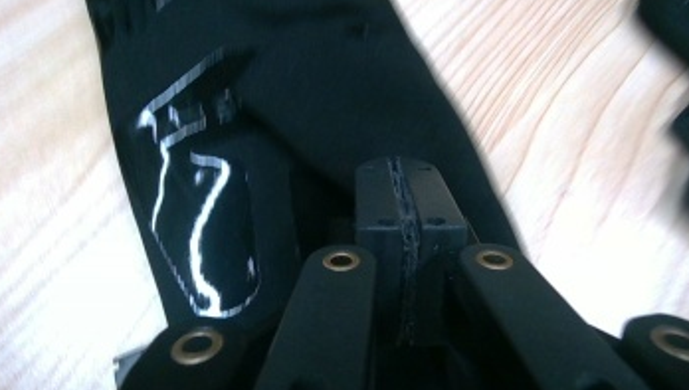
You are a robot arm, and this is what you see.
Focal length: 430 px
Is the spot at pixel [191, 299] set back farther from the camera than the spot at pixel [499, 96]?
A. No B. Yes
A. No
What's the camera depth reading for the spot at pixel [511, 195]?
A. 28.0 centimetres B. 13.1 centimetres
B. 13.1 centimetres
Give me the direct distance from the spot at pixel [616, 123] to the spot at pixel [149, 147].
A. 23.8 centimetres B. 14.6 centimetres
B. 14.6 centimetres
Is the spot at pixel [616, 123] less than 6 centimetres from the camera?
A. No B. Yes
A. No
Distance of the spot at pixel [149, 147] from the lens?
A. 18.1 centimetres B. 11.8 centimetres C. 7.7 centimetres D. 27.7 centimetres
B. 11.8 centimetres
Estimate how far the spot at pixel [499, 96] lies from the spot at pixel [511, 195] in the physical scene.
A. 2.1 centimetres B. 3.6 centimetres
B. 3.6 centimetres
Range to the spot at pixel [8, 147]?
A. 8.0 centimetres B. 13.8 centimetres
B. 13.8 centimetres
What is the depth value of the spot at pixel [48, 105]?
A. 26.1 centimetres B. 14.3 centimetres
B. 14.3 centimetres
